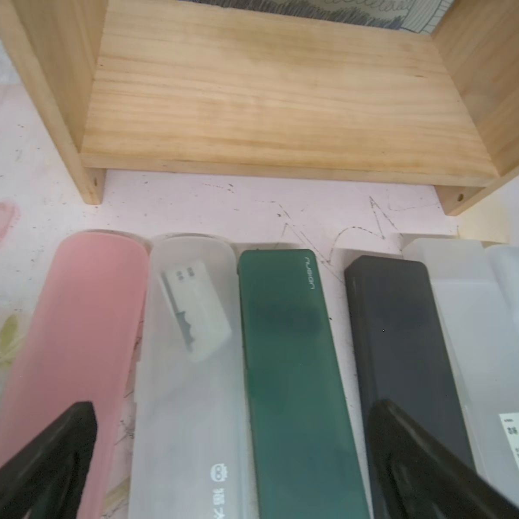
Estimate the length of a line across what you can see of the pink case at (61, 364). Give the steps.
Actual span ≈ 7.5 cm
Opposite edges: (20, 351), (125, 384)
Span in pixels = √((125 - 20)² + (384 - 351)²) = 110 px
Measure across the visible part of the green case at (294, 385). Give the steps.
Actual span ≈ 7.2 cm
Opposite edges: (247, 391), (341, 381)
Span in pixels = √((341 - 247)² + (391 - 381)²) = 95 px
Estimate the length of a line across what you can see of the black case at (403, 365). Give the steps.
Actual span ≈ 7.7 cm
Opposite edges: (358, 376), (447, 355)
Span in pixels = √((447 - 358)² + (376 - 355)²) = 91 px
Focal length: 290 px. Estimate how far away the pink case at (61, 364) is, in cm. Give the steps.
Depth = focal length · actual span / span in pixels = 290 · 7.5 / 110 = 19.8 cm
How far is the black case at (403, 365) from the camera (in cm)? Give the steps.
Depth = focal length · actual span / span in pixels = 290 · 7.7 / 91 = 24.5 cm
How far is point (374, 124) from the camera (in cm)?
27.7
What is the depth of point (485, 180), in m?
0.277
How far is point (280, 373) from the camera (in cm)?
21.7
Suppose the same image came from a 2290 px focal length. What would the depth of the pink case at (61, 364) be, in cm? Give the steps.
Depth = focal length · actual span / span in pixels = 2290 · 7.5 / 110 = 156.1 cm
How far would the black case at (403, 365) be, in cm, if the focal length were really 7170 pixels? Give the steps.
Depth = focal length · actual span / span in pixels = 7170 · 7.7 / 91 = 606.7 cm
